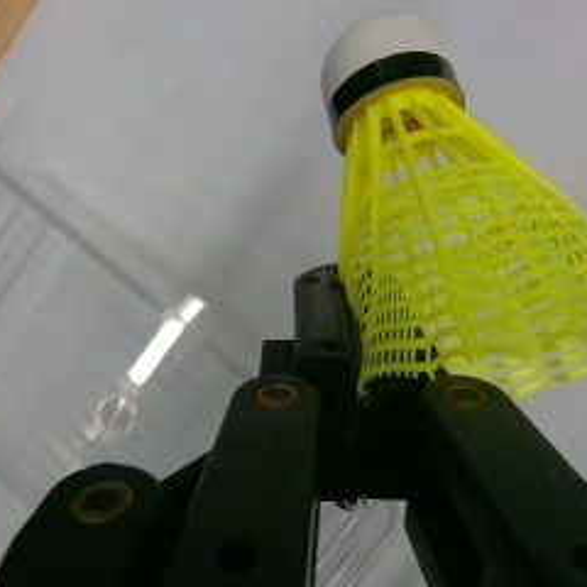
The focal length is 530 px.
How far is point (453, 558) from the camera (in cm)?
6.8
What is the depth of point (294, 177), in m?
0.27
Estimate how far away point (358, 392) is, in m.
0.08
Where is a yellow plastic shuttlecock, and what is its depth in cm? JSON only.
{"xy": [490, 270], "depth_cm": 8.0}
